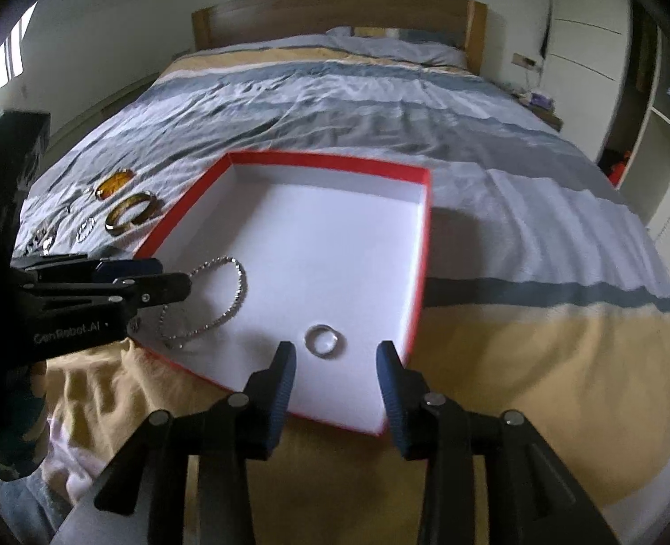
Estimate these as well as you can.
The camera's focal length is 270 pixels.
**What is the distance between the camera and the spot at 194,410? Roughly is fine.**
13 cm

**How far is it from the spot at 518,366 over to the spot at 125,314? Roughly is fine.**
22 cm

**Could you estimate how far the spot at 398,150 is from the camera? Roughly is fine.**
30 cm

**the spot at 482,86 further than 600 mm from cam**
yes

